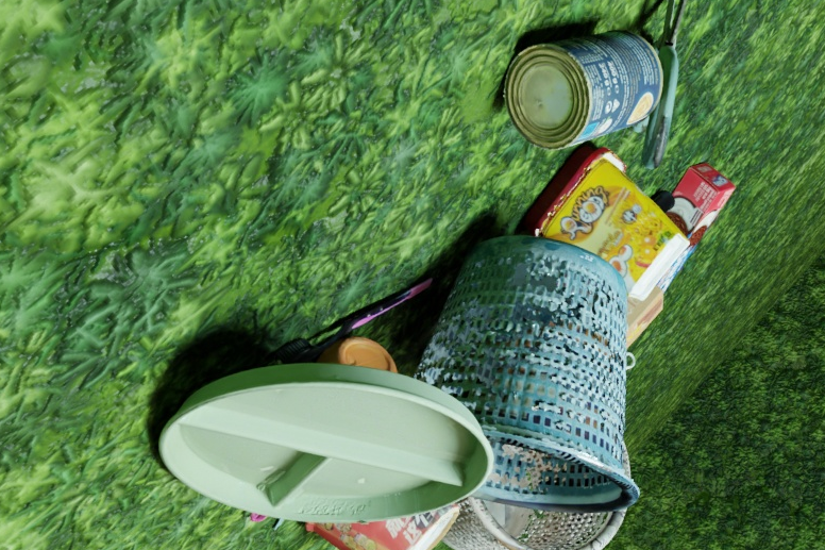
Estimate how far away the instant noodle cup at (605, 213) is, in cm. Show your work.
Edges: (551, 179), (669, 272)
Real size parallel to the image plane: about 14.4 cm
Size in the image = sqrt((669 - 551)^2 + (272 - 179)^2) = 150 px
Focal length: about 980 px
Depth = focal length * real size / size in the image = 980 * 14.4 / 150 = 94.1 cm
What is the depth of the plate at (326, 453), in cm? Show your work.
Edges: (162, 432), (492, 453)
Real size parallel to the image plane: about 23.5 cm
Size in the image = sqrt((492 - 162)^2 + (453 - 432)^2) = 331 px
Depth = focal length * real size / size in the image = 980 * 23.5 / 331 = 69.6 cm
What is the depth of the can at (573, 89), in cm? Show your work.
Edges: (507, 110), (661, 63)
Real size parallel to the image plane: about 11.9 cm
Size in the image = sqrt((661 - 507)^2 + (110 - 63)^2) = 161 px
Depth = focal length * real size / size in the image = 980 * 11.9 / 161 = 72.4 cm
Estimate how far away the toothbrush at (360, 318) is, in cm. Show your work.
Edges: (272, 356), (433, 281)
Real size parallel to the image plane: about 14.2 cm
Size in the image = sqrt((433 - 272)^2 + (356 - 281)^2) = 178 px
Depth = focal length * real size / size in the image = 980 * 14.2 / 178 = 78.2 cm
